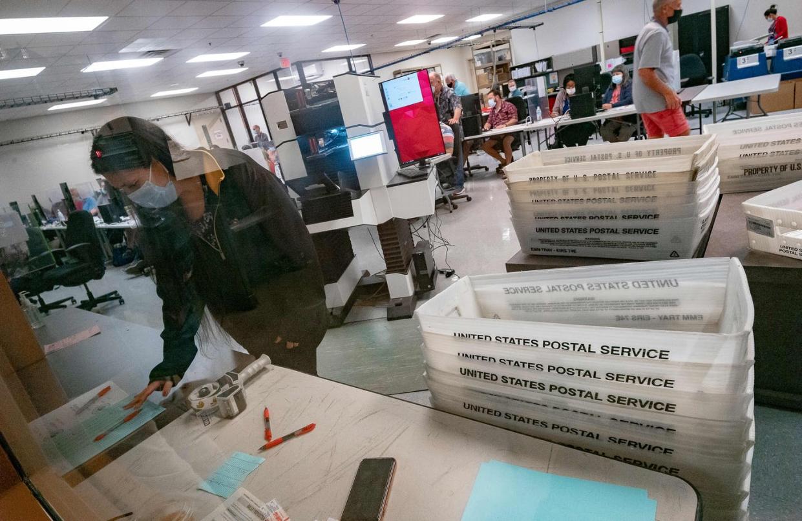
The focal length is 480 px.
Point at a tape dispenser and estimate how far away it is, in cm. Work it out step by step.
Location: (226, 391)
Opposite edges: (195, 411), (269, 362)
Apparent size = √((269 − 195)² + (411 − 362)²) = 89 px
Real size ≈ 20.4 cm
Depth = focal length × real size ÷ apparent size = 480 × 20.4 ÷ 89 = 110.0 cm
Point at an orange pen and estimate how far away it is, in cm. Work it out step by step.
Location: (288, 437)
Opposite edges: (259, 450), (313, 425)
Apparent size = √((313 − 259)² + (450 − 425)²) = 60 px
Real size ≈ 12.4 cm
Depth = focal length × real size ÷ apparent size = 480 × 12.4 ÷ 60 = 99.2 cm
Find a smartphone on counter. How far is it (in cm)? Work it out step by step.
Location: (369, 490)
Opposite edges: (355, 520), (385, 457)
Apparent size = √((385 − 355)² + (520 − 457)²) = 70 px
Real size ≈ 11.9 cm
Depth = focal length × real size ÷ apparent size = 480 × 11.9 ÷ 70 = 81.6 cm
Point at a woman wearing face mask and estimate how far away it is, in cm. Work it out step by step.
Location: (217, 247)
Opposite edges: (123, 117), (309, 372)
Apparent size = √((309 − 123)² + (372 − 117)²) = 316 px
Real size ≈ 76.4 cm
Depth = focal length × real size ÷ apparent size = 480 × 76.4 ÷ 316 = 116.1 cm
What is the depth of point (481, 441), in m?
0.878
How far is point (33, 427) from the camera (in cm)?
74.1
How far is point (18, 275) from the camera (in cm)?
69.2
